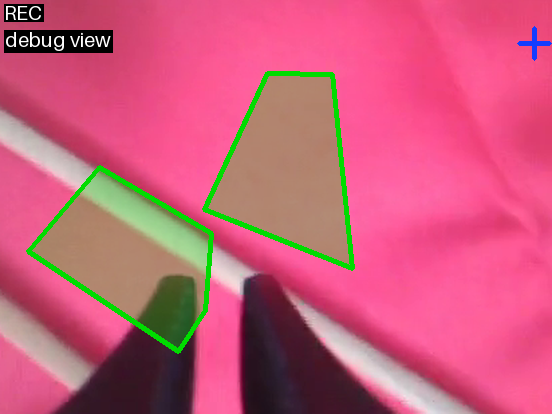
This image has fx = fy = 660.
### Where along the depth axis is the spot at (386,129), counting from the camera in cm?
17.9

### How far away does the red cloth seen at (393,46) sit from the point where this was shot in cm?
18.2

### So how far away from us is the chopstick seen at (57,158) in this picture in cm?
15.8

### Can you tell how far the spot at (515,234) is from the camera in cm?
18.6

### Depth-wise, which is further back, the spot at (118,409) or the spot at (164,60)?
spot at (164,60)

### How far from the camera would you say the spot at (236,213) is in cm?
16.8

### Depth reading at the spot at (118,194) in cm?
16.1

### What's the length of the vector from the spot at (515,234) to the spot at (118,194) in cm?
10.6

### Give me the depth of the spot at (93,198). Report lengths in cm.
16.0

